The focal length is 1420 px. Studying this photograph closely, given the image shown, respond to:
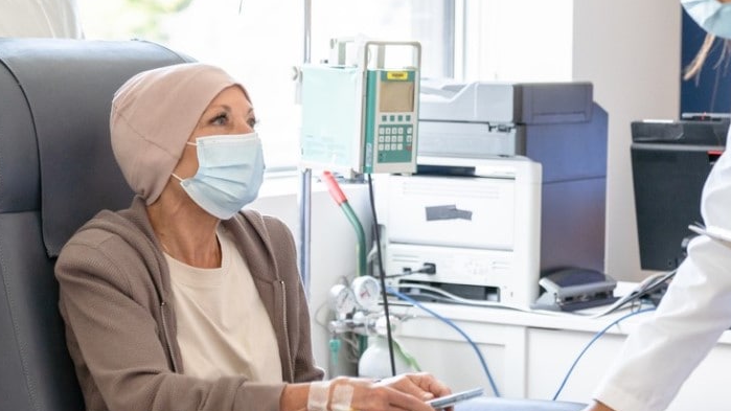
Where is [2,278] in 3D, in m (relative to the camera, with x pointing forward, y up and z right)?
(1.91, -0.10, -0.48)

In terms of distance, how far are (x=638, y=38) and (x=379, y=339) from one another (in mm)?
1639

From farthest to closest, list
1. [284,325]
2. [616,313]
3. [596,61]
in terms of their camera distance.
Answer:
1. [596,61]
2. [616,313]
3. [284,325]

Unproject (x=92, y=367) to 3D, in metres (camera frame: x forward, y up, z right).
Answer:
(1.87, -0.21, -0.35)

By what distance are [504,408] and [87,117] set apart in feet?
2.50

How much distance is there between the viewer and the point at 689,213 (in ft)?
9.31

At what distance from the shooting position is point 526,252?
2.85 meters

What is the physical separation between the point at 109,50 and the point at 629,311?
1.20 meters

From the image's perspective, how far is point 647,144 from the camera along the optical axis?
289 cm

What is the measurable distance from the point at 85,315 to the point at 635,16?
2.64 meters

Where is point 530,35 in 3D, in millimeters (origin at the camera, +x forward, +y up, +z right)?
(3855, 464, 449)

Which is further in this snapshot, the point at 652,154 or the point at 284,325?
the point at 652,154

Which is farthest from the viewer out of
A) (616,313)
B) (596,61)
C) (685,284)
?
(596,61)

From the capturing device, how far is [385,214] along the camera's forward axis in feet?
10.0

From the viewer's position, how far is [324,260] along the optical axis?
124 inches

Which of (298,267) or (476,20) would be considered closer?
(298,267)

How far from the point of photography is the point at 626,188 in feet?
13.6

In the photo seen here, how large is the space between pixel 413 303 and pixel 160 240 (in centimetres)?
99

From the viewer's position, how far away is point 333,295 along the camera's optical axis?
3.01 m

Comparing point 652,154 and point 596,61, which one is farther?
point 596,61

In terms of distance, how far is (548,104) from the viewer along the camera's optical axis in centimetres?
290

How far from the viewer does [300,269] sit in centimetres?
274

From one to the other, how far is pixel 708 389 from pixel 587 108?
68 centimetres
